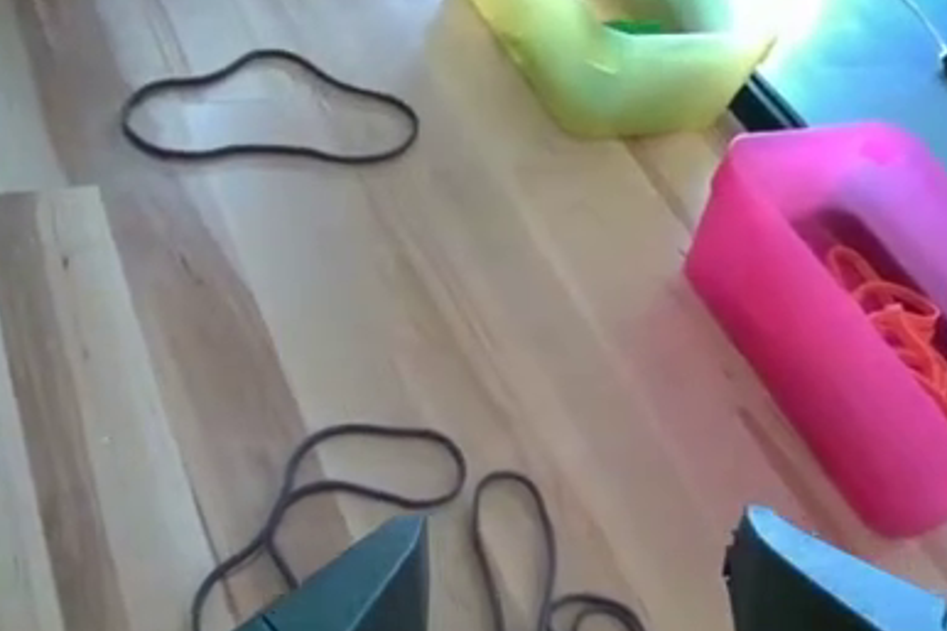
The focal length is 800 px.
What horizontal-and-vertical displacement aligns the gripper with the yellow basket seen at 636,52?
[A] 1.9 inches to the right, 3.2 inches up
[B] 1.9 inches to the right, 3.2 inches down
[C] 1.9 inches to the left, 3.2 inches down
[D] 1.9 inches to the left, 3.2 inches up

A

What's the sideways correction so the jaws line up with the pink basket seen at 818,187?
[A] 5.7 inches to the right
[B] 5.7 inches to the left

A

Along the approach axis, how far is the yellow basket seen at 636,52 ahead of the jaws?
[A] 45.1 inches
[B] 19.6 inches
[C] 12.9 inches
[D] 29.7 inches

C

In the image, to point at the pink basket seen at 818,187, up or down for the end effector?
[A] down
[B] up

B

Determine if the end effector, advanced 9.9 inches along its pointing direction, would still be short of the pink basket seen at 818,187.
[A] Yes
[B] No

A

